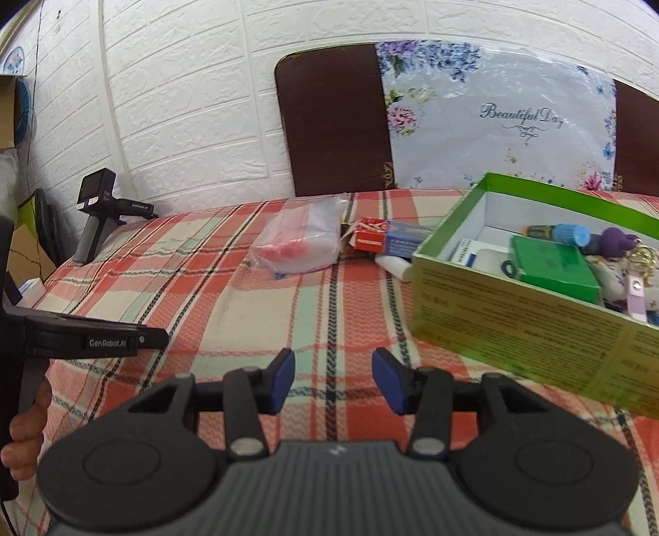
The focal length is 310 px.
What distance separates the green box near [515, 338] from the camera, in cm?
That's 15.6 cm.
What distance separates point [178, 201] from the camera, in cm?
It's about 55.3 cm away.
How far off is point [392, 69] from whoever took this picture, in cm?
Maybe 37.5 cm.
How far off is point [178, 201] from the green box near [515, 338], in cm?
It's about 61.9 cm.
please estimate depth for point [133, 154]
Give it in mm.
I'd estimate 493 mm.
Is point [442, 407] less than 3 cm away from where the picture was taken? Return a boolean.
false
